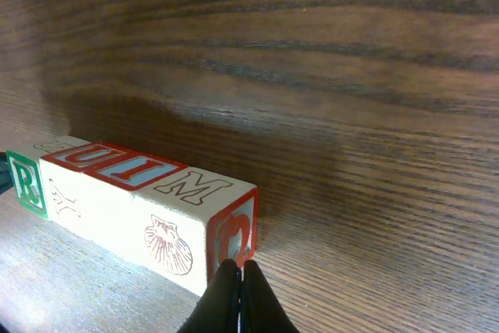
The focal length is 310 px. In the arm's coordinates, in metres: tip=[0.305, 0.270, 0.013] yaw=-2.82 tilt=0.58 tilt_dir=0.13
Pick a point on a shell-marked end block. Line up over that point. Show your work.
Shell-marked end block: at (175, 243)
Going straight down, the gripper lands at: (271, 240)
Offset right in the image ≈ -0.017 m
Offset up in the image ≈ 0.009 m
Image right, in the arm's axes = (cos(yaw), sin(yaw)) = (cos(-2.82), sin(-2.82)) = (-0.949, -0.316)
Image up, in the arm's axes = (-sin(yaw), cos(yaw)) = (0.316, -0.949)
Move = offset right · image right + offset up · image up = -0.017 · (-0.949, -0.316) + 0.009 · (0.316, -0.949) = (0.019, -0.003) m
New position = tip + move = (0.305, 0.270) + (0.019, -0.003) = (0.324, 0.267) m
Distance to move = √(0.019² + (-0.003)²) = 0.019 m
Already lined up (within 0.02 m)? 0.019 < 0.02, so yes
